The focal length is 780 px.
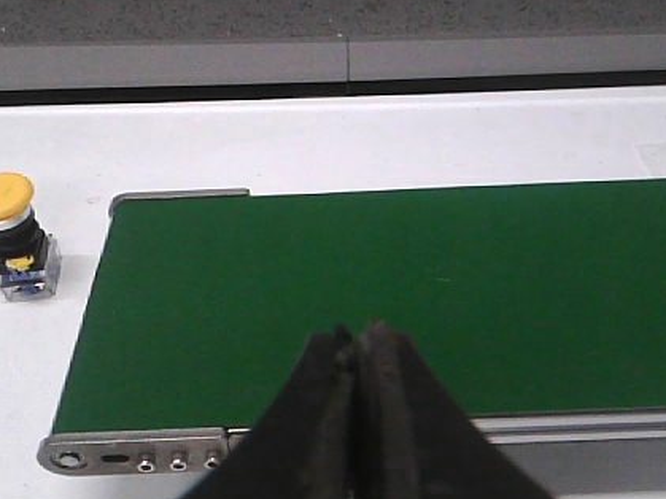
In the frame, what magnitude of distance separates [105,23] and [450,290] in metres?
0.352

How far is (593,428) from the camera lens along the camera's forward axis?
34.6 cm

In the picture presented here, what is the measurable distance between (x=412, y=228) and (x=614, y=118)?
259 millimetres

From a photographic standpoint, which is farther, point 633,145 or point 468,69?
point 468,69

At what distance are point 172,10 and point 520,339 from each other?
1.192 ft

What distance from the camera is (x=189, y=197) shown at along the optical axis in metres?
0.447

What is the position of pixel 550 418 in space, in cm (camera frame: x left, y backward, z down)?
(-9.5, -34.2, 7.3)

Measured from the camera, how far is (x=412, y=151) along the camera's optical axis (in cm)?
57.7

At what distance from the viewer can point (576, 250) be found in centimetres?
40.7

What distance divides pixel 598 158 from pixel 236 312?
12.31 inches

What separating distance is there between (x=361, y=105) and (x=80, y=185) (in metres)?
0.222

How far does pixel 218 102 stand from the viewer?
629 millimetres

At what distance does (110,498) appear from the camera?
1.311 feet

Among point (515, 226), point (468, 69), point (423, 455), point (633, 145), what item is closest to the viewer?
point (423, 455)

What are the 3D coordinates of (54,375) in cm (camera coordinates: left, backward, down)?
(15.7, -45.2, 7.1)

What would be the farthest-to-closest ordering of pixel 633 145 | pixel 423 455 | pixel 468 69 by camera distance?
pixel 468 69 → pixel 633 145 → pixel 423 455

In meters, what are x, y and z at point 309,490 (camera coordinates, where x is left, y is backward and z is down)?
(0.002, -0.076, 0.023)

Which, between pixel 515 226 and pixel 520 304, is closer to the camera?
pixel 520 304

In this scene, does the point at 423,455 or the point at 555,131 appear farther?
the point at 555,131

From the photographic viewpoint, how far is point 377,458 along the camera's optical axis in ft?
0.294

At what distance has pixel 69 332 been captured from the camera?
0.474m

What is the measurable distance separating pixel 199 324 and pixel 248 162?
0.707 feet

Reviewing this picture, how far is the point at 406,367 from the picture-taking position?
0.102 metres
